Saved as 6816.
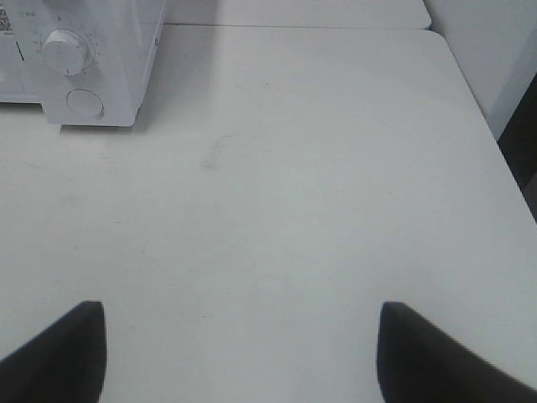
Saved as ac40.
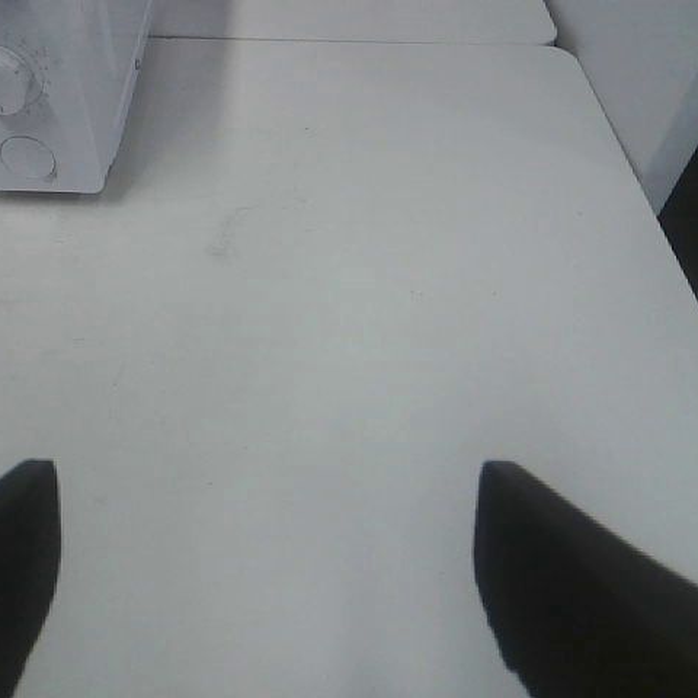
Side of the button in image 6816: left.
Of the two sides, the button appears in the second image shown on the left.
